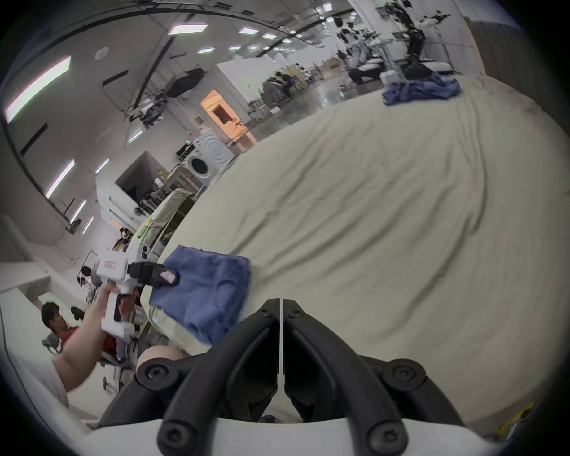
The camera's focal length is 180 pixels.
Looking through the camera, the spot at x=399, y=303 is about 16.6 cm away.
Looking through the camera, the spot at x=248, y=172 is about 78.3 cm away.
Looking through the camera, the spot at x=352, y=102 is about 68.5 cm away.
Looking through the camera, the spot at x=146, y=274 is about 28.7 cm away.
Looking through the camera, the spot at x=326, y=155 is about 47.2 cm away.
Looking through the camera, the spot at x=336, y=243 is about 27.3 cm away.
The scene depth at the spot at x=227, y=193 is 75.3 cm.
The spot at x=248, y=172 and the spot at x=352, y=102 sit about 62.5 cm from each other.
